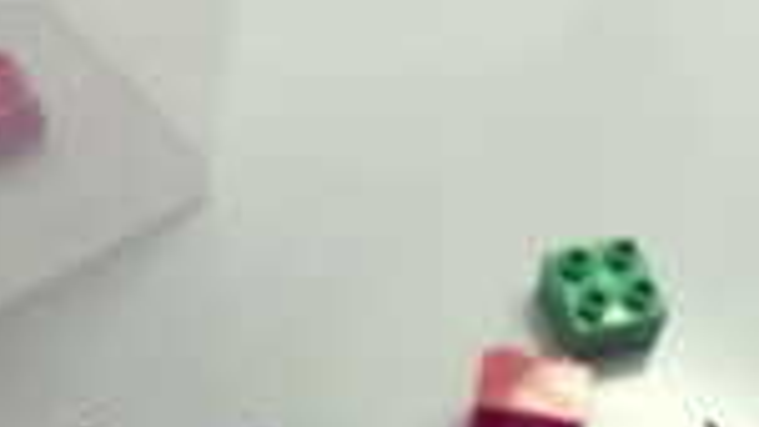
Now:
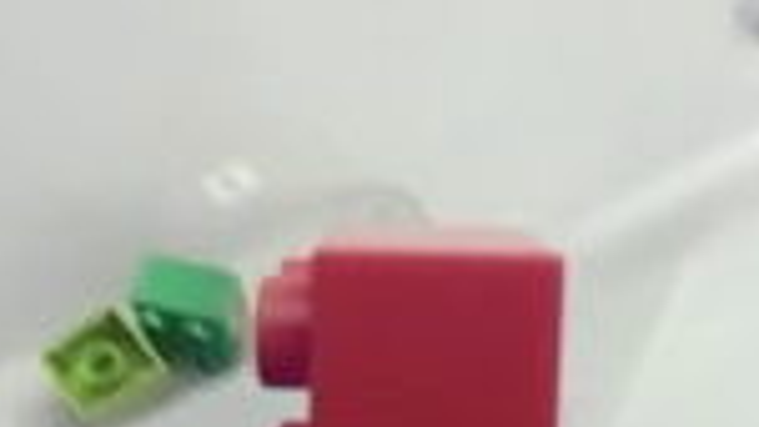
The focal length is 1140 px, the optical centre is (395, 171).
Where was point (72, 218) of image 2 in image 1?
out of view
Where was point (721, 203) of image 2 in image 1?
out of view
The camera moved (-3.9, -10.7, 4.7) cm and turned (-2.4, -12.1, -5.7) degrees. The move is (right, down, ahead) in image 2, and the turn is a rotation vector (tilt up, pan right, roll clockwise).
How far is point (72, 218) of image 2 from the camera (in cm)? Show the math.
In image 1: out of view, so can't triangulate
Estimated depth ≈ 36.1 cm
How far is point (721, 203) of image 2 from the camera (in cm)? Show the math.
In image 1: out of view, so can't triangulate
Estimated depth ≈ 19.8 cm
